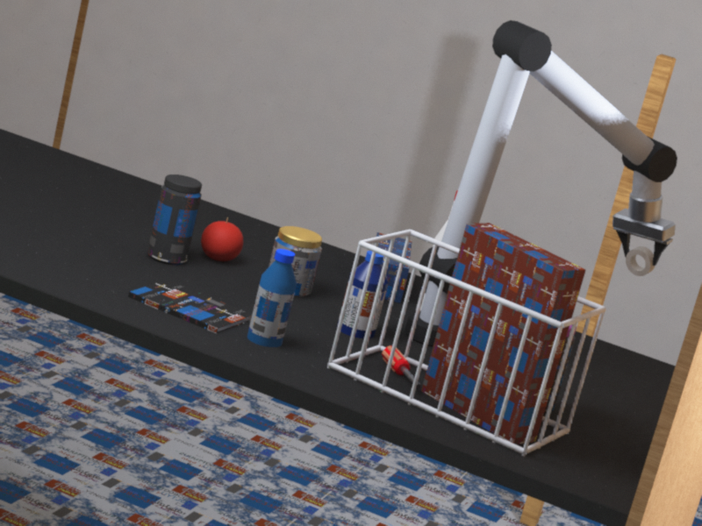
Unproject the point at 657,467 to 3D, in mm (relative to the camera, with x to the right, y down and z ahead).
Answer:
(431, 288, 2504)

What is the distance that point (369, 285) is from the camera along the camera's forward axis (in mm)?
2964

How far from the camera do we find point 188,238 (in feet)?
10.227

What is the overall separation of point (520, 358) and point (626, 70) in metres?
3.352

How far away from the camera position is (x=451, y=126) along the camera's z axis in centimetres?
601.1

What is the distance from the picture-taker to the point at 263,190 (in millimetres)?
6177

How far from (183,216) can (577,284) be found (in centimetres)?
77.7

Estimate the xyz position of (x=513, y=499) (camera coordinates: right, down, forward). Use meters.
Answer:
(0.451, 0.655, 4.934)

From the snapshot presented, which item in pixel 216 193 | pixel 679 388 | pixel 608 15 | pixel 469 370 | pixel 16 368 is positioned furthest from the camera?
pixel 216 193

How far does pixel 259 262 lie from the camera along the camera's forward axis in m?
3.260

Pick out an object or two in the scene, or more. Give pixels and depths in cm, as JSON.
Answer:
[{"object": "bottle", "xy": [274, 302], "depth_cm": 282.1}]

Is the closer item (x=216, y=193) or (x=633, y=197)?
(x=633, y=197)

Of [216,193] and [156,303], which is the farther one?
[216,193]

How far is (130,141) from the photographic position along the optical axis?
6214mm

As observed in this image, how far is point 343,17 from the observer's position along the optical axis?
598.1 centimetres

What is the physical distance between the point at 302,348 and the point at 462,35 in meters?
3.213

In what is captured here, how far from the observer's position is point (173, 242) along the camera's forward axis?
122.19 inches

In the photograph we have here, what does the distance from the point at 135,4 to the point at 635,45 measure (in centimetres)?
169.6
